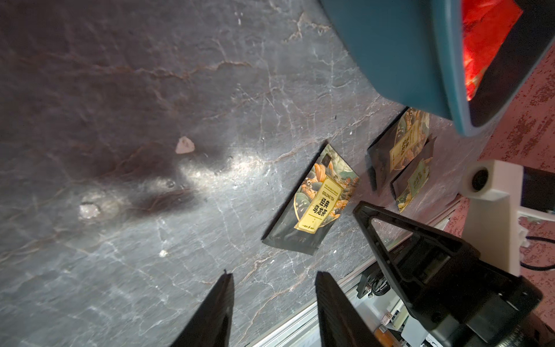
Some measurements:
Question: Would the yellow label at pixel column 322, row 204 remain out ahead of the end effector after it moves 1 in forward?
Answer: yes

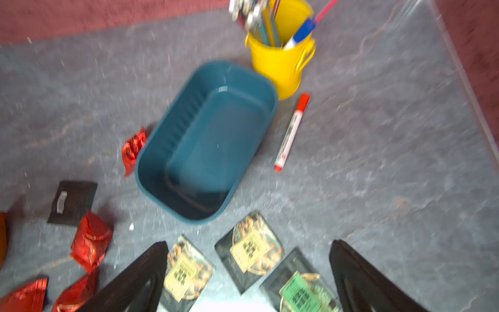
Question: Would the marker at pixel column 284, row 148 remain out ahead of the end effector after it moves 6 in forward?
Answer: yes

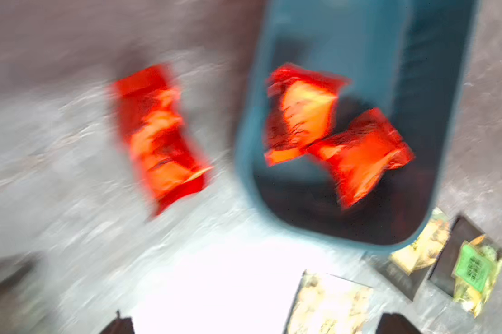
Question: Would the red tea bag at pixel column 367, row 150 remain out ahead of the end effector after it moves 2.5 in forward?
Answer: yes

